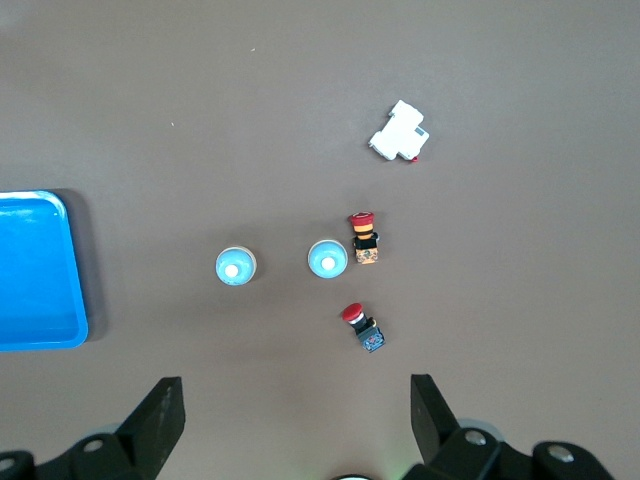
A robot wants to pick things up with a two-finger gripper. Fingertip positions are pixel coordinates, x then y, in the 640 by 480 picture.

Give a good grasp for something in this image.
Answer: [[379, 121], [422, 153]]

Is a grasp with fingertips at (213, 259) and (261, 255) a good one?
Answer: Yes

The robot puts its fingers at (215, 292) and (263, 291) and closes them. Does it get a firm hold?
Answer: No

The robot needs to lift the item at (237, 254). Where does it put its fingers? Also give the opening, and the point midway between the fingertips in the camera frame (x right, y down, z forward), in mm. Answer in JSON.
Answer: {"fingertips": [[219, 246], [257, 280]], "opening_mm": 81, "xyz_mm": [-136, 36, 630]}

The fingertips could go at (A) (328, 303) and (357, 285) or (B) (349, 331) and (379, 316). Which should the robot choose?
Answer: B

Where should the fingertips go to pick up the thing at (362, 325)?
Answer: [[350, 333], [378, 314]]

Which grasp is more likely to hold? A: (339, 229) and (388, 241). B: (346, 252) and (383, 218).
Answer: A

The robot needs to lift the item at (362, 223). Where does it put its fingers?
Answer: [[347, 239], [383, 233]]

